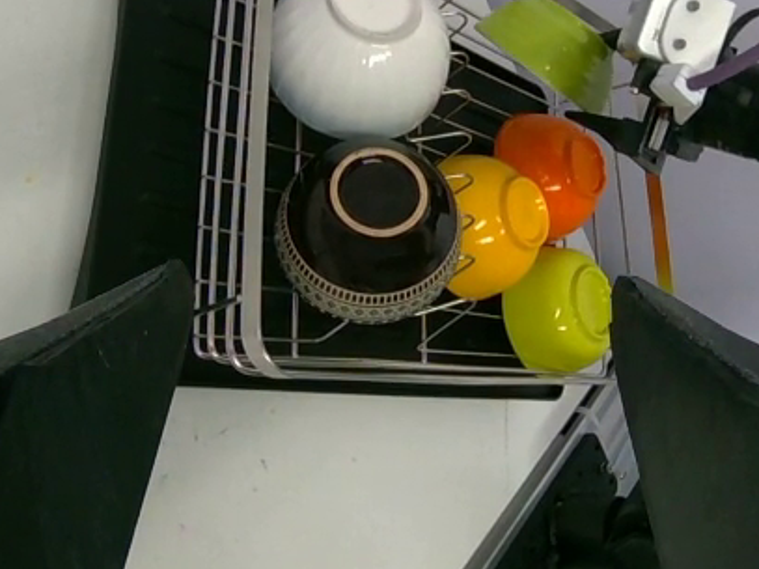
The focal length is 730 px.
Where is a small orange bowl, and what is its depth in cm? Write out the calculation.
Location: (549, 150)
Endpoints: (524, 114), (589, 216)
Apparent size = sqrt((589 - 524)**2 + (216 - 114)**2) = 121 px
Physical size ~ 10.2 cm
Depth = focal length * physical size / apparent size = 730 * 10.2 / 121 = 61.5 cm
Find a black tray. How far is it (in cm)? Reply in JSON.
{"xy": [151, 159], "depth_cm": 41.4}
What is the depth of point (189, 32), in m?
0.450
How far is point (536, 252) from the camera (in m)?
0.538
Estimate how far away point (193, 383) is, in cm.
40.0
